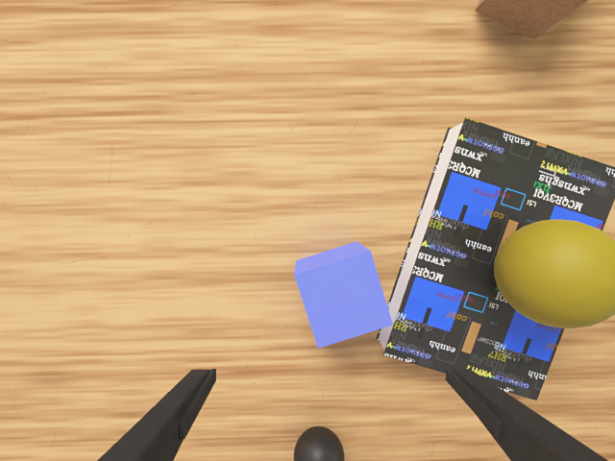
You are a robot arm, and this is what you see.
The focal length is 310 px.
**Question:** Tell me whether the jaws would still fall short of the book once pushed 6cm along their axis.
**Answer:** Yep

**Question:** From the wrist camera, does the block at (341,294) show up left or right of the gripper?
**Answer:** Right

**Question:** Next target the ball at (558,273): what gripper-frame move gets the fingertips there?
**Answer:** Right: 12.8cm, up: 2.5cm and forward: 5.8cm

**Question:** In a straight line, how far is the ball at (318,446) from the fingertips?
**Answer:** 16.5cm

